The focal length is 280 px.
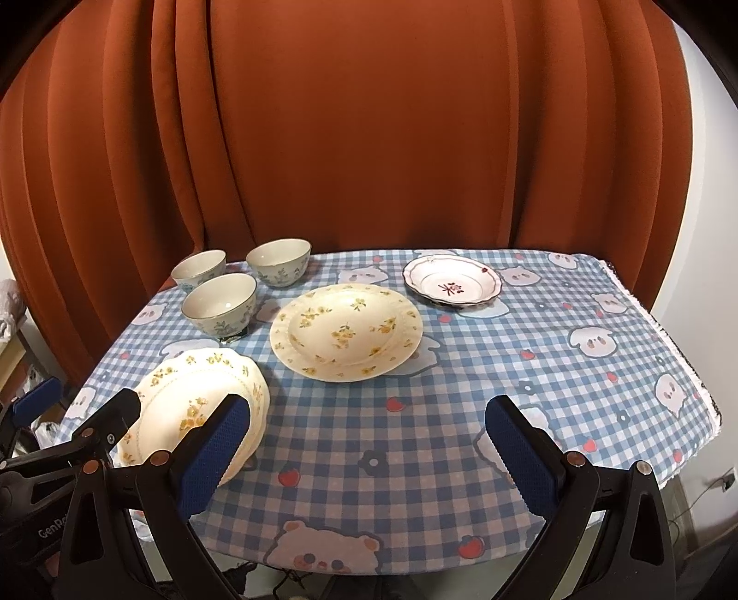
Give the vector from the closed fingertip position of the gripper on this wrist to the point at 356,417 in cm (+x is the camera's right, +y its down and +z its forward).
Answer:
(-1.2, 7.6, 17.5)

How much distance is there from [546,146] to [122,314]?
1232 mm

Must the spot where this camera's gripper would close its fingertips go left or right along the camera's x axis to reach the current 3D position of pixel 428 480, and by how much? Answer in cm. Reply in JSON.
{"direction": "right", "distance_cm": 5.9}

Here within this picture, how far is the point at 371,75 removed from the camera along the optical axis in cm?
38.5

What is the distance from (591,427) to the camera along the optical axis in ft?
0.826

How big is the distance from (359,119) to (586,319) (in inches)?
22.53

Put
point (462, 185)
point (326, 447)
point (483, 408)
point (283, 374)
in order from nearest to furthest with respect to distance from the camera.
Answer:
point (326, 447) → point (483, 408) → point (283, 374) → point (462, 185)

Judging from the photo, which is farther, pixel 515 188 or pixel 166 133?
pixel 515 188

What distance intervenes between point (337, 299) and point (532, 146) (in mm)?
550

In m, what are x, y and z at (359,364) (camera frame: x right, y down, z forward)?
(-0.009, 0.055, 0.329)

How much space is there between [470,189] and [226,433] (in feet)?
2.027

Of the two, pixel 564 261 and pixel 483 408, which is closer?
pixel 483 408

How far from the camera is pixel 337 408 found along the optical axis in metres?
0.315

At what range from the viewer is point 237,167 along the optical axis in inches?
19.59

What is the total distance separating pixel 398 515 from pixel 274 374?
0.774ft

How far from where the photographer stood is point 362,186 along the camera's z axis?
54.7cm

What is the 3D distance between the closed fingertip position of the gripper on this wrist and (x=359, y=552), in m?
0.176

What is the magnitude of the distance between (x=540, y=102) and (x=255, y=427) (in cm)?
76.3

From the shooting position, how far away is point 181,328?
0.443 meters

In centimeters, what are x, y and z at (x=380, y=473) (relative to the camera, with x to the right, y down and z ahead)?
(1.3, 15.3, 24.9)

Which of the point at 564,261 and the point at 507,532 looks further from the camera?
the point at 564,261

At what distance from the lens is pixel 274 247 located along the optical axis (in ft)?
1.819

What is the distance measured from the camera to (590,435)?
9.60 inches

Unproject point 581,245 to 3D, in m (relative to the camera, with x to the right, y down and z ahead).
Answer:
(0.604, -0.200, 0.614)

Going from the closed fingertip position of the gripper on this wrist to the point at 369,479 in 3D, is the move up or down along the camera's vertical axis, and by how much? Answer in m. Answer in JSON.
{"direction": "down", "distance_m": 0.121}

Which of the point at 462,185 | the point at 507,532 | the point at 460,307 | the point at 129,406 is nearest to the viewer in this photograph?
the point at 129,406

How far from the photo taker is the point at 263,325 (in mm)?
445
